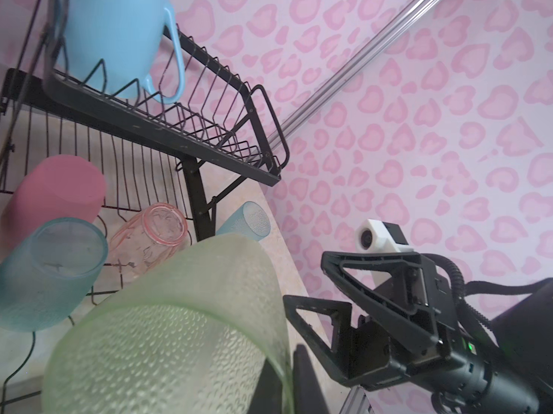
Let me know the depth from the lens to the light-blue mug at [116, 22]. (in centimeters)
21.4 cm

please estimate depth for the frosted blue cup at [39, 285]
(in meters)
0.214 m

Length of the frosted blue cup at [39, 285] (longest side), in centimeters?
13.0 cm

